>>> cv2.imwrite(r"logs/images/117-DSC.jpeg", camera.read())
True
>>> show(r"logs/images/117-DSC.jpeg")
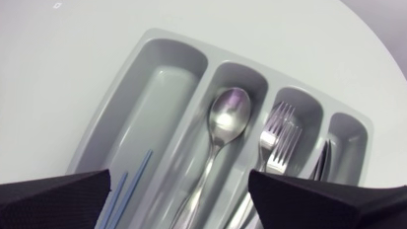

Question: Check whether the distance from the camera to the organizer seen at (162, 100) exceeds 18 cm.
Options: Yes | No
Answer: Yes

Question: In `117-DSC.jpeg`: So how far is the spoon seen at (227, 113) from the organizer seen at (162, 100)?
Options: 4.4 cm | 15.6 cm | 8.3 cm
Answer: 8.3 cm

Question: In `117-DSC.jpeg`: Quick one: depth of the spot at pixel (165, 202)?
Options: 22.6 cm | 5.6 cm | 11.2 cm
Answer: 22.6 cm

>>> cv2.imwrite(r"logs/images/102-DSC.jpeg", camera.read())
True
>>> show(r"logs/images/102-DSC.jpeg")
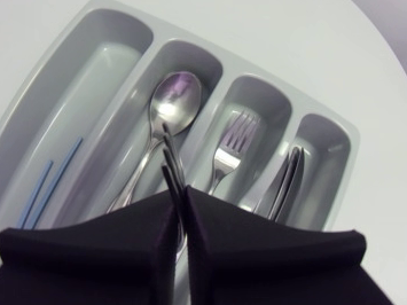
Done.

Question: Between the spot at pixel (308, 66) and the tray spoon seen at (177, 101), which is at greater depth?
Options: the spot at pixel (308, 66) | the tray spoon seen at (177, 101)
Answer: the spot at pixel (308, 66)

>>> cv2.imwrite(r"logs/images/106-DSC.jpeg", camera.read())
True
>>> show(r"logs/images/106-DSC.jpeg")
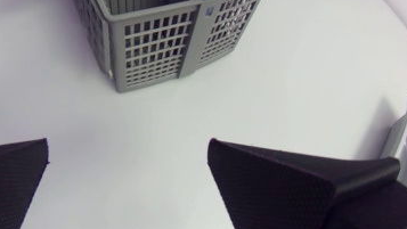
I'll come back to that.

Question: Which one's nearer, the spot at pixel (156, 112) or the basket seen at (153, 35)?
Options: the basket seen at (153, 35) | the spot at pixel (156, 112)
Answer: the basket seen at (153, 35)

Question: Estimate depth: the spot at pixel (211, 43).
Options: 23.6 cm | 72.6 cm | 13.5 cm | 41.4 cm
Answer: 23.6 cm

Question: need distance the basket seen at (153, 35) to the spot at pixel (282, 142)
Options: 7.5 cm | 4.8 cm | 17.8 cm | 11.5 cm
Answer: 17.8 cm

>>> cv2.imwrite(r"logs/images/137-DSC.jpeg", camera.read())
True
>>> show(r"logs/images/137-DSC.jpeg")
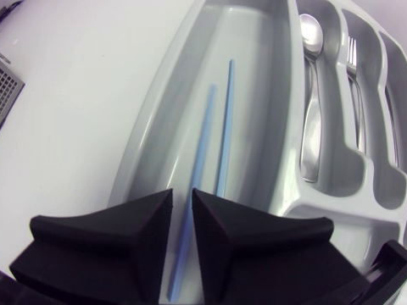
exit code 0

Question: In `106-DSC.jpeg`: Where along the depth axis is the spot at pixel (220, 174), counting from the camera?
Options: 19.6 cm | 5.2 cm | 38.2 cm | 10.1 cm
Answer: 10.1 cm

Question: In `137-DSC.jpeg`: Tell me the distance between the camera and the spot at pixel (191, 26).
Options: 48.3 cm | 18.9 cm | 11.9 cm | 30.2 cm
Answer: 11.9 cm

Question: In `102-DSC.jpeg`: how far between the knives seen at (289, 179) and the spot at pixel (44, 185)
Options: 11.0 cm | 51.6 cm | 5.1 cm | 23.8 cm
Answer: 23.8 cm

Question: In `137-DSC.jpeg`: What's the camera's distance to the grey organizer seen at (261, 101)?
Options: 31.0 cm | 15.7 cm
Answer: 15.7 cm

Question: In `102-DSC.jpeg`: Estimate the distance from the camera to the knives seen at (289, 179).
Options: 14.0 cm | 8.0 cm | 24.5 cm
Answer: 24.5 cm

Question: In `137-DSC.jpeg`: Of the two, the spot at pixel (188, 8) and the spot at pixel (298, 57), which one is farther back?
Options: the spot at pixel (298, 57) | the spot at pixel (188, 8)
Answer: the spot at pixel (188, 8)

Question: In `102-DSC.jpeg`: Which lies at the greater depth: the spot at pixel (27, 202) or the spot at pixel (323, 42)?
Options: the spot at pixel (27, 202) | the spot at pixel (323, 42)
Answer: the spot at pixel (323, 42)

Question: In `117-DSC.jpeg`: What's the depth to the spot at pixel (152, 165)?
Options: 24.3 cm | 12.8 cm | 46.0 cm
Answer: 24.3 cm

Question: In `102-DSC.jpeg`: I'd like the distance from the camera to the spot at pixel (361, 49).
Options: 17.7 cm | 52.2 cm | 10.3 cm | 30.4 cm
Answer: 30.4 cm

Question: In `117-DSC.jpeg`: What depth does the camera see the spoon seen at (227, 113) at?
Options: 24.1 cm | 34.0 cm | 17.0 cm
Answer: 24.1 cm

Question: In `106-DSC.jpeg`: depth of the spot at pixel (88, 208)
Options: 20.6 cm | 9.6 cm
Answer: 20.6 cm

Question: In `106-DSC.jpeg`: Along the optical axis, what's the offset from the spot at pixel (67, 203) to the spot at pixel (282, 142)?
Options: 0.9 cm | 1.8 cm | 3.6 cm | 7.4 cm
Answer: 7.4 cm

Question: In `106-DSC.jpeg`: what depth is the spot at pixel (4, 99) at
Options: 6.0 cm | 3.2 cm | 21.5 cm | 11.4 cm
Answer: 21.5 cm

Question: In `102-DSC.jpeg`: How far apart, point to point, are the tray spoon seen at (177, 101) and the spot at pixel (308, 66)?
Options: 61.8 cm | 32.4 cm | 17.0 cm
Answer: 17.0 cm

